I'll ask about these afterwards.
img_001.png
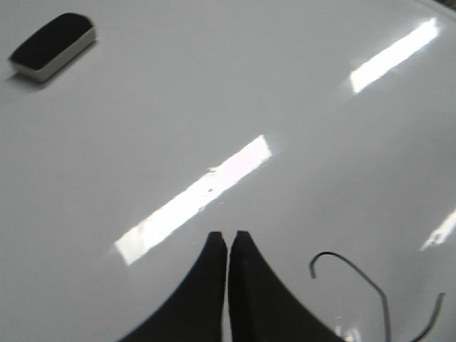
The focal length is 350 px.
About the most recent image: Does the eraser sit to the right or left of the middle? left
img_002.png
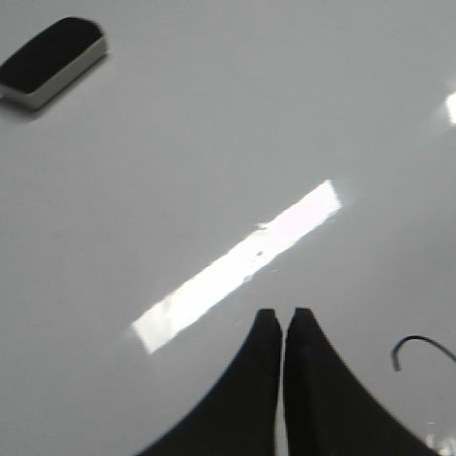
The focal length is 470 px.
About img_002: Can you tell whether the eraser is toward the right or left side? left
